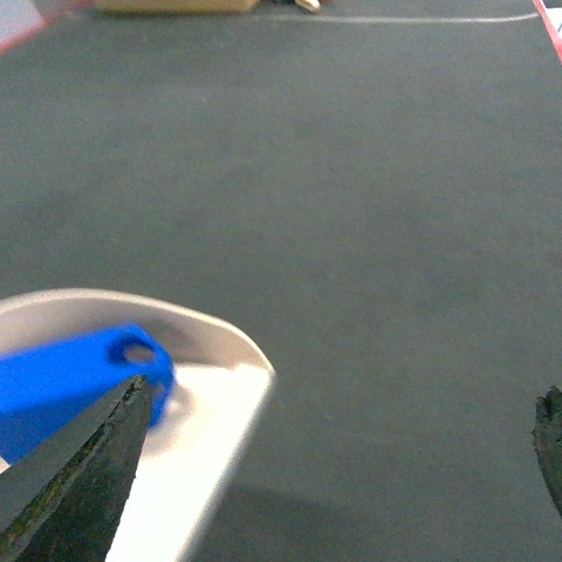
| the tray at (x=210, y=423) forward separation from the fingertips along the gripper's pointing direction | 0.104 metres |
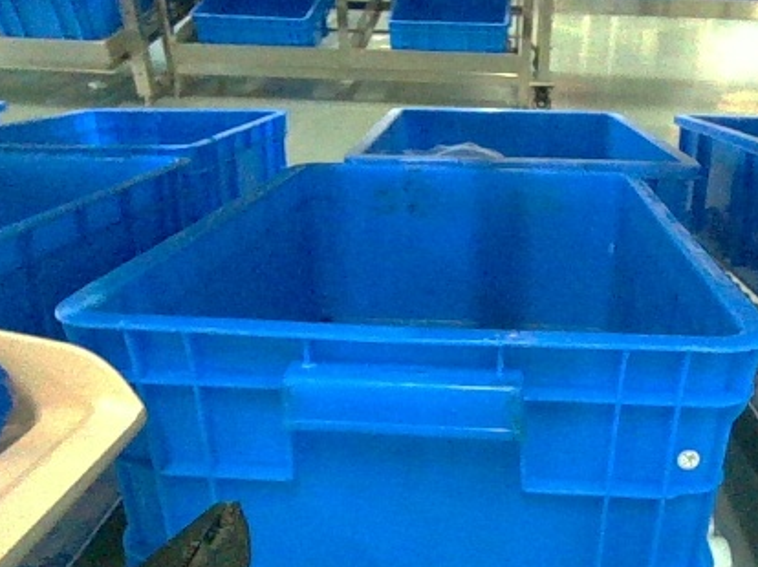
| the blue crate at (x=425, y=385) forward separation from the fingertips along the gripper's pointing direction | 0.184 metres |
